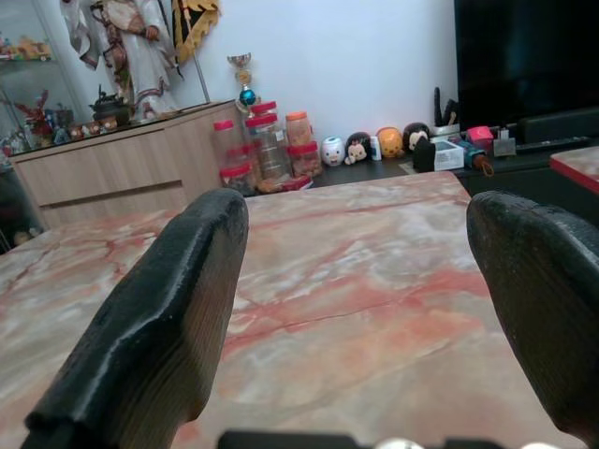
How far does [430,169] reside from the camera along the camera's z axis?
1149 millimetres

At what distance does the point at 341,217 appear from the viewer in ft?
1.847

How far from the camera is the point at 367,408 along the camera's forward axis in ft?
0.786

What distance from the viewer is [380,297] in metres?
0.351

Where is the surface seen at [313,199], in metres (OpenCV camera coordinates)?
(0.028, -0.032, 0.668)

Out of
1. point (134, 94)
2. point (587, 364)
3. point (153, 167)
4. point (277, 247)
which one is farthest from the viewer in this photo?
point (134, 94)

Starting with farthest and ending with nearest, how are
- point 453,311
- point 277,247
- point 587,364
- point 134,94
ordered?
point 134,94 → point 277,247 → point 453,311 → point 587,364

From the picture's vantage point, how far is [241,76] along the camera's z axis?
1.495 meters

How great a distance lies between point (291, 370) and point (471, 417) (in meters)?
0.125

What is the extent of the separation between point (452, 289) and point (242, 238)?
0.960ft

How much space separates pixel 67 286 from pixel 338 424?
46.0 cm

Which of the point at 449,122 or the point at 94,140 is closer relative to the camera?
the point at 94,140

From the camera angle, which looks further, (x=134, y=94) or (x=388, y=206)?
(x=134, y=94)

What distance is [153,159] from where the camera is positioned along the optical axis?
3.588 feet

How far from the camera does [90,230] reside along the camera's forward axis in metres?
0.784

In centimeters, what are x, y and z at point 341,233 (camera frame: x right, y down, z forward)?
(5.9, 2.1, 50.7)

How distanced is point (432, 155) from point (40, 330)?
104.4cm

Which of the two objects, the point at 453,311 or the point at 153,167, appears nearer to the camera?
the point at 453,311

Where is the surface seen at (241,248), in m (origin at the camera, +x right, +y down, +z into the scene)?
(-0.014, 0.008, 0.096)

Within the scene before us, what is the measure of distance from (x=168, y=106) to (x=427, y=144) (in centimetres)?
93.4

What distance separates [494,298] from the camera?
0.092m

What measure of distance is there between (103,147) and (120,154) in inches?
2.18

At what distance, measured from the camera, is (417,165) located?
1.194 metres
